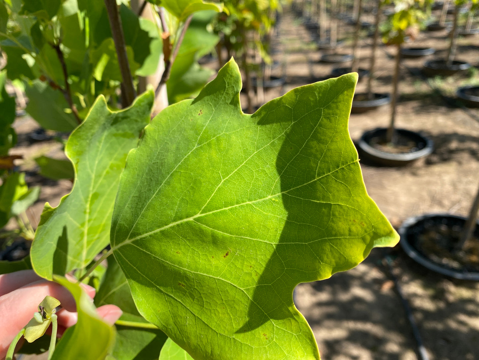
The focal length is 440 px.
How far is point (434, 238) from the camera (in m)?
1.766
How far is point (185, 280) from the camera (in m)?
0.581
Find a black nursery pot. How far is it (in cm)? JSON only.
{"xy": [402, 141], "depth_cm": 255.9}
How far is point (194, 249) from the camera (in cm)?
58.1
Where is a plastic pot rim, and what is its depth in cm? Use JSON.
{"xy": [399, 155], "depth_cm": 231.8}
